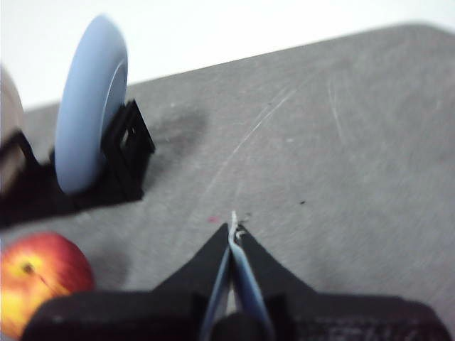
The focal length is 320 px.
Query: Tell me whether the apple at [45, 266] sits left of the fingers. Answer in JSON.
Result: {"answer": true}
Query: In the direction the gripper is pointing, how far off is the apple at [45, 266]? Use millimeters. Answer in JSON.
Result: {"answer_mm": 74}
